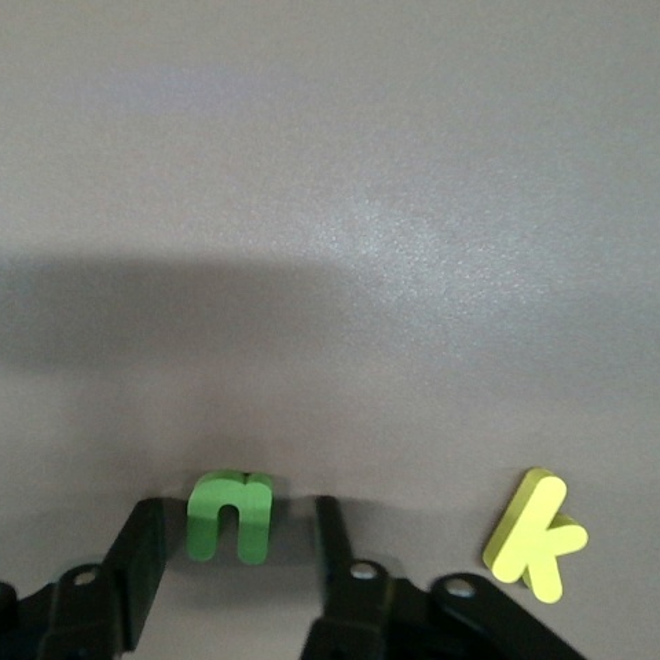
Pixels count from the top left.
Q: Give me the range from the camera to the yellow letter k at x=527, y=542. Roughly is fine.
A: Approximately 15 centimetres
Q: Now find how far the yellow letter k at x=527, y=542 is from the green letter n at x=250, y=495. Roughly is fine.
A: Approximately 8 centimetres
